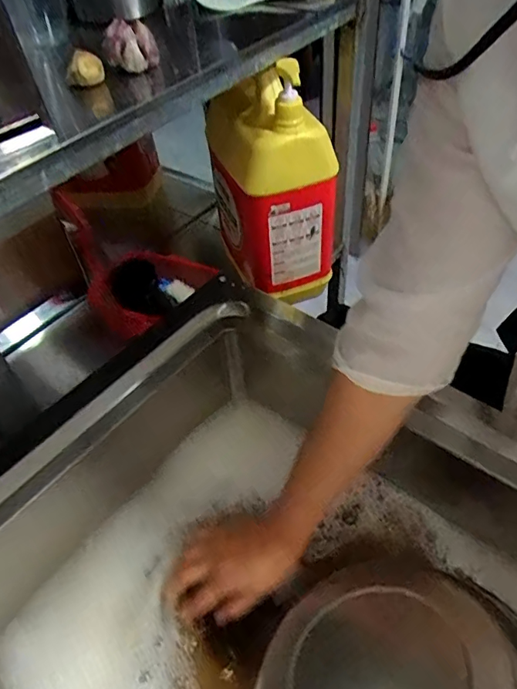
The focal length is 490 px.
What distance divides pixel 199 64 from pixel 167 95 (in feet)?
1.20

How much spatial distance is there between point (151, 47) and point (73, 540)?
1.777 feet

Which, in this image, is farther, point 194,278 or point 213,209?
point 213,209

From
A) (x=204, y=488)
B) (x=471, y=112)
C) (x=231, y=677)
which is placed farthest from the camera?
(x=204, y=488)

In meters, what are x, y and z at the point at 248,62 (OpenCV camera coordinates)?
(-0.011, -0.312, 0.546)

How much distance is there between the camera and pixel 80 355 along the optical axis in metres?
0.84

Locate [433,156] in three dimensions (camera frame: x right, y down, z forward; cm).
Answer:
(10.1, -10.9, 28.6)

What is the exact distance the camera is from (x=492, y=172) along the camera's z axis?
25.9 cm

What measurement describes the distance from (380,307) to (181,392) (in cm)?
29.6

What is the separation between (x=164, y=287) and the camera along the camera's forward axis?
834mm

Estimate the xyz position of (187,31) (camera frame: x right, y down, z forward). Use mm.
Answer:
(-105, -467, 737)

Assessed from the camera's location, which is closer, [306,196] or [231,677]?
[231,677]

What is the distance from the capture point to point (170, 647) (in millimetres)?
500

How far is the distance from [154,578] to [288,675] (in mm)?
186

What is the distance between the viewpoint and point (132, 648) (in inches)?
19.51

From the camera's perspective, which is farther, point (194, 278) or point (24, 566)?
point (194, 278)

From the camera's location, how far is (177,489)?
60.7 centimetres

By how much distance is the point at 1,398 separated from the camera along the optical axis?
2.575ft

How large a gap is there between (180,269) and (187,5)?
1.295 ft

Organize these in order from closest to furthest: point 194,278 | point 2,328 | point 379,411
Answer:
point 379,411
point 2,328
point 194,278

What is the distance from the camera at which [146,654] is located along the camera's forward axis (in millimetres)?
494

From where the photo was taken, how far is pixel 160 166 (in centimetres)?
111.5

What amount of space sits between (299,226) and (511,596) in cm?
51.8
